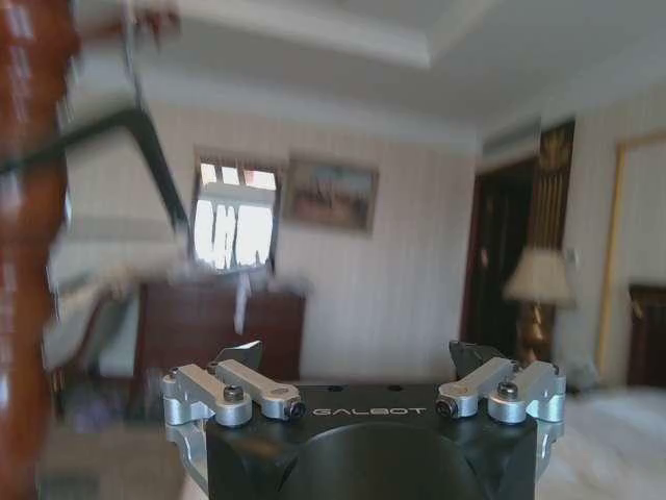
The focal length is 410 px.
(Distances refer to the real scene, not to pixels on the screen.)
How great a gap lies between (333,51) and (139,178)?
1.816 meters

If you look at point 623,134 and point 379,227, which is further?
point 379,227

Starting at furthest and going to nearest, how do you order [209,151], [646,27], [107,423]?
[209,151] > [107,423] > [646,27]

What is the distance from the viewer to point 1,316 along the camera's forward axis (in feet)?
1.302

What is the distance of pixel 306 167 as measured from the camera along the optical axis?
356.8cm

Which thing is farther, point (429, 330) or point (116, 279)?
point (429, 330)

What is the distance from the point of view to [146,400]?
8.945 feet

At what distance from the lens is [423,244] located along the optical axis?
3842mm

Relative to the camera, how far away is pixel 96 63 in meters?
3.130

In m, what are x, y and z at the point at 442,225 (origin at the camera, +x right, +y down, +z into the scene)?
(1.022, -0.282, 3.880)

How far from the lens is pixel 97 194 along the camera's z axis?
3208 millimetres

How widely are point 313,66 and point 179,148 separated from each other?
1284 millimetres

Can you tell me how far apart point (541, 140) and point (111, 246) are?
11.228 ft

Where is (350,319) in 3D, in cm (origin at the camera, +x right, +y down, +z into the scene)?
(13.8, 57.5, 369.7)

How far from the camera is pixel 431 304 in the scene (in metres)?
3.869

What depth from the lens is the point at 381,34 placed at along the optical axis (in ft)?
8.704

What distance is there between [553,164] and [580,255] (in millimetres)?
721

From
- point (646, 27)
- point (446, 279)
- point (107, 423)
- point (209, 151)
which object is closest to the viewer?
point (646, 27)

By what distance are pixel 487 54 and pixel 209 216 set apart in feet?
7.677

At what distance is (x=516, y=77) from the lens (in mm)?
2829

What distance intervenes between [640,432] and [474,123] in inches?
118.86

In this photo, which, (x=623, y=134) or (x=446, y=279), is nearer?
(x=623, y=134)

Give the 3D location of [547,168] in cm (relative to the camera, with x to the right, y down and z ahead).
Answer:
(154.1, -63.0, 294.7)
